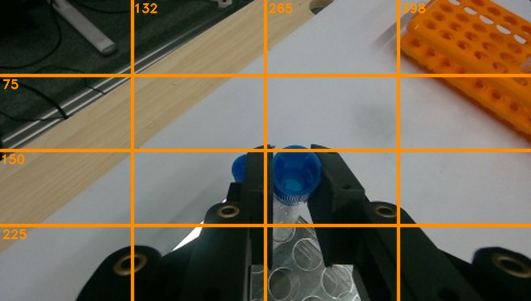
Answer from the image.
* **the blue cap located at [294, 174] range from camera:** 9.6 cm
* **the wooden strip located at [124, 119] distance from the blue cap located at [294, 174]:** 27.6 cm
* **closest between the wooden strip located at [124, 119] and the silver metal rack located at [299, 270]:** the silver metal rack
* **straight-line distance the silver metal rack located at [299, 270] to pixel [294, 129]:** 16.2 cm
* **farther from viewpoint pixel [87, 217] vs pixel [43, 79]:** pixel [43, 79]
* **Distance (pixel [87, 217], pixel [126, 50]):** 114.0 cm
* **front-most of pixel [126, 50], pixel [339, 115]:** pixel [339, 115]
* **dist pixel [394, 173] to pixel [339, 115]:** 8.5 cm
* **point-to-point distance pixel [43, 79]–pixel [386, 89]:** 129.4 cm
